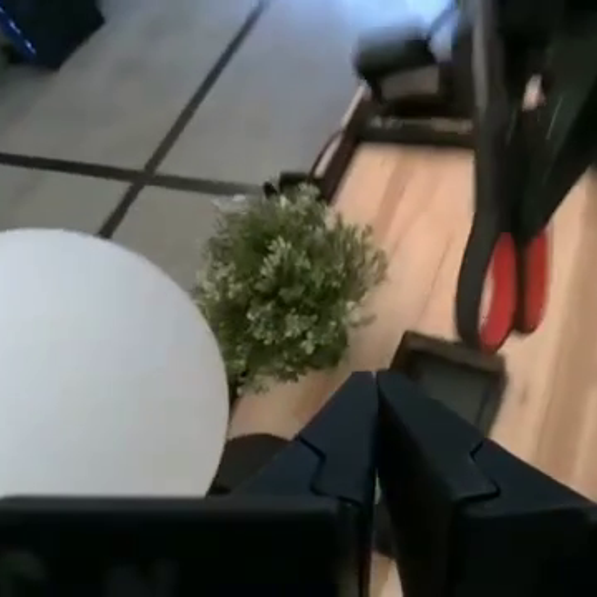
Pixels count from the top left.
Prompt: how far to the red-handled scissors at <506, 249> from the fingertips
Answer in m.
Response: 0.11

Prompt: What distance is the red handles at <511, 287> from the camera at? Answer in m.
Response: 0.20

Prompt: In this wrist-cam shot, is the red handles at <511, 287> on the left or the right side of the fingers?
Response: right

